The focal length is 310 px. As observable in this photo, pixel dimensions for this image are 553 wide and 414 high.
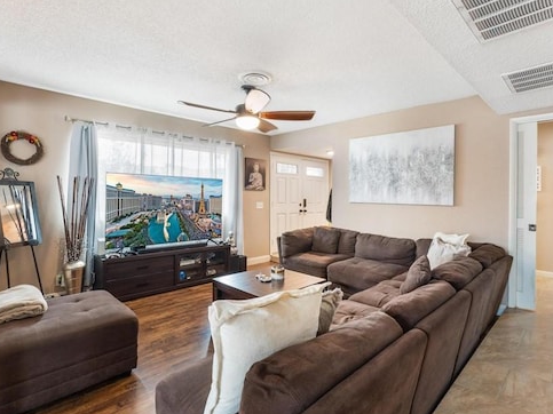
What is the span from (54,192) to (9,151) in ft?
2.01

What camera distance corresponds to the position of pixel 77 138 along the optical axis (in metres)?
3.88

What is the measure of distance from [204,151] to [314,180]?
3.09 m

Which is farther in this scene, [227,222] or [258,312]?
[227,222]

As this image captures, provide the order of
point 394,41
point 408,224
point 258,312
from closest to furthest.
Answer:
1. point 258,312
2. point 394,41
3. point 408,224

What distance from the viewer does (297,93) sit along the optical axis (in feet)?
12.1

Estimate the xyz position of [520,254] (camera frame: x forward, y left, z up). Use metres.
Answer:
(3.53, -2.82, -0.55)

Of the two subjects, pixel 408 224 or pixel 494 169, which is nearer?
pixel 494 169

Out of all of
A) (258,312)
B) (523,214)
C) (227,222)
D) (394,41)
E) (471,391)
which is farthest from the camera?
(227,222)

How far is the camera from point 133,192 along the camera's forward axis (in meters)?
4.23

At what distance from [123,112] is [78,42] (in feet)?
5.98

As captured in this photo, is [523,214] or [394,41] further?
[523,214]

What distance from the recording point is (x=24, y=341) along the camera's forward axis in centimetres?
186

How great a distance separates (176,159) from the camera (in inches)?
188

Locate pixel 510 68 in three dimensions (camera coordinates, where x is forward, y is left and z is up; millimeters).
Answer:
(2282, -1745, 1039)

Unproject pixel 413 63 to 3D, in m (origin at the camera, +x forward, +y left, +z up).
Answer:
(2.85, -1.28, 1.34)

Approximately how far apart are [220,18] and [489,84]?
2278mm

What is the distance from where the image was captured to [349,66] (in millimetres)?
2952

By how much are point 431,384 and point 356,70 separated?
2.68 metres

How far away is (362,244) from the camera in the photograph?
4.38m

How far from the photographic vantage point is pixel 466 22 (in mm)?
1711

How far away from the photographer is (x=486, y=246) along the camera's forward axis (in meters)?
3.31

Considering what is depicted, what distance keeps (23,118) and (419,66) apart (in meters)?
4.33
